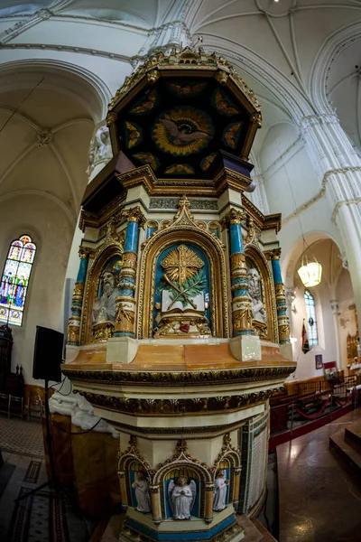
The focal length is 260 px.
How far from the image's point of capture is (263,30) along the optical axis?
10.5 metres

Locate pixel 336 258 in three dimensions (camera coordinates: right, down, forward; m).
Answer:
(8.95, -0.70, 15.01)

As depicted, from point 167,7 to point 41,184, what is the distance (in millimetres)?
8467

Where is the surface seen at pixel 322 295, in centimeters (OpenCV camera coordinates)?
(836, 146, 1536)

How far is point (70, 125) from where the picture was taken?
985 cm

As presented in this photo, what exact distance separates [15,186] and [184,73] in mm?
12149

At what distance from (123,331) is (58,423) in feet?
8.94

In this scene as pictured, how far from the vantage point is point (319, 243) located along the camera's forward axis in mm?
13820

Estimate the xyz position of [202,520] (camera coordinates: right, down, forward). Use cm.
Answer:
(17, 197, 206)

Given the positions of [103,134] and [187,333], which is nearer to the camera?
[187,333]

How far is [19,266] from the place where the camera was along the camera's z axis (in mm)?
12117

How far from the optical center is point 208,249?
2545 mm

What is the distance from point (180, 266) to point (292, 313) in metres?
11.3

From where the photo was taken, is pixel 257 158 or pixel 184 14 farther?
pixel 257 158

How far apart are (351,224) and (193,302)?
278 inches

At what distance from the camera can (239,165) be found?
9.26 ft

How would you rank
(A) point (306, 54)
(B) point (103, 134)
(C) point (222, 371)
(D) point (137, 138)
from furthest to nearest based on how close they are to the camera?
(A) point (306, 54), (B) point (103, 134), (D) point (137, 138), (C) point (222, 371)

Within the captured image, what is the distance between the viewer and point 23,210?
12648mm

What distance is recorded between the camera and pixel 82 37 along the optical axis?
7.46 m

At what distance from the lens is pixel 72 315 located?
9.27 feet

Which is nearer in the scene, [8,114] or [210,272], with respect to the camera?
[210,272]

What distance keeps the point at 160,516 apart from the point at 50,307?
11098 mm

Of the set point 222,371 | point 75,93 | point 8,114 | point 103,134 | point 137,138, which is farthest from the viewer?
point 8,114
